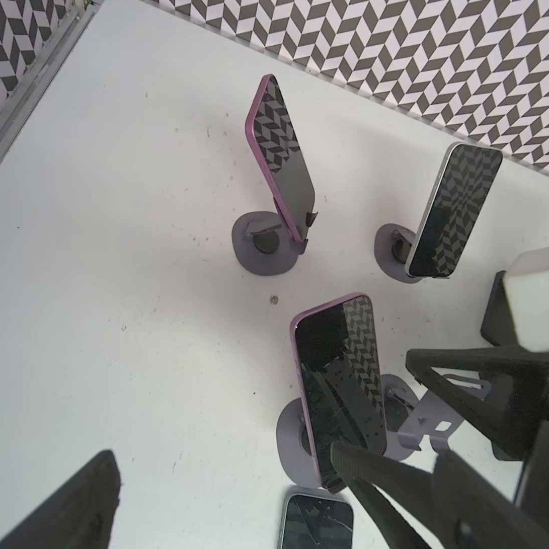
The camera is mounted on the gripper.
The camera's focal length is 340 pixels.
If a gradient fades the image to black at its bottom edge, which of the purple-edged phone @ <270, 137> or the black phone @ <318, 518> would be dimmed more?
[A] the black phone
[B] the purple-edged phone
[A]
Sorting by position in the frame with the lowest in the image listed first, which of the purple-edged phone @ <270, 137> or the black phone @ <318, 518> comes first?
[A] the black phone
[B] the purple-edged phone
[A]
